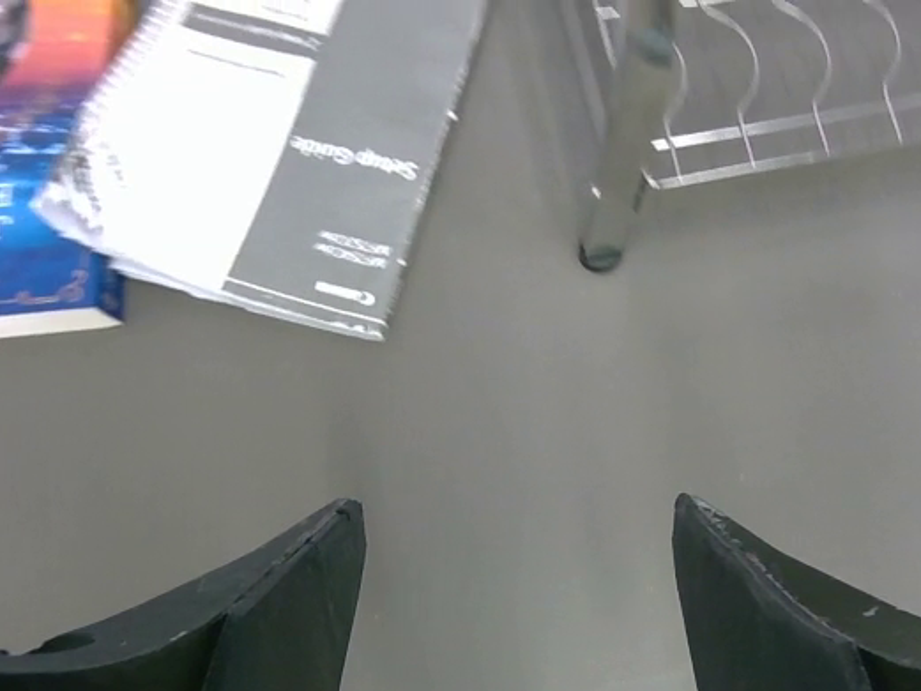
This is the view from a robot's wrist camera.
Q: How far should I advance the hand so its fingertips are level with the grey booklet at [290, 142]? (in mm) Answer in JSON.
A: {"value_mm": 285}
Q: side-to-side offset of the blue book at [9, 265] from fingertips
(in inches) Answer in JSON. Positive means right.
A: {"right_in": -10.3}
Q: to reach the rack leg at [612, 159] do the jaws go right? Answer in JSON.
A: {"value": true}
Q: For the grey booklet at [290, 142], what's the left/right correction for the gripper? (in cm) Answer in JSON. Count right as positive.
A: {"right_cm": -12.7}
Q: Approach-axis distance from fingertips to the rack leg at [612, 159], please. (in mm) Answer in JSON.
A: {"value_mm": 189}
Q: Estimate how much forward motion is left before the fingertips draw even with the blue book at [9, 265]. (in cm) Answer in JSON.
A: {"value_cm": 20.6}
